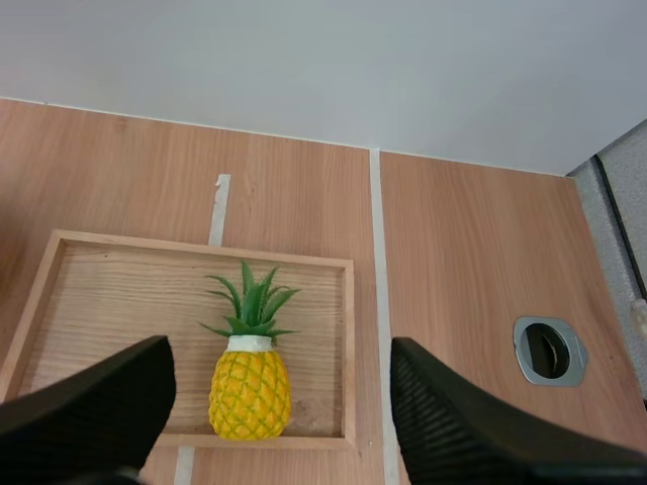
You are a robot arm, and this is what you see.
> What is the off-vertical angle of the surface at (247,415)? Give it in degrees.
77
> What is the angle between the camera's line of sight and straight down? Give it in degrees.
27
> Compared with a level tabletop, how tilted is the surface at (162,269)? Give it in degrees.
1
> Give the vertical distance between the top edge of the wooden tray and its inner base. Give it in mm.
15
